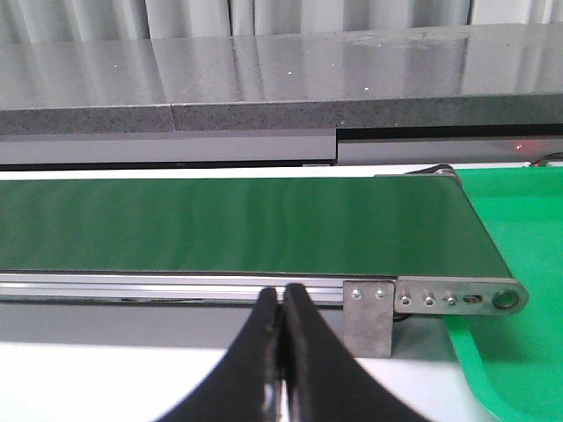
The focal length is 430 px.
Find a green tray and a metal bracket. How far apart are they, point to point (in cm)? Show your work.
Green tray: pixel (511, 356), depth ≈ 30.1 cm
Metal bracket: pixel (368, 299), depth ≈ 28.7 cm
Gap in the image plane ≈ 11.0 cm
Depth gap = 30.1 - 28.7 = 1.4 cm
Straight-line distance = sqrt(gap in the image plane^2 + depth gap^2) = sqrt(11.0^2 + 1.4^2) = 11.1 cm
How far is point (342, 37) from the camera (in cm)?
94.9
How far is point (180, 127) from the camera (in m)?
0.580
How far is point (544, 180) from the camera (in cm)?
48.2
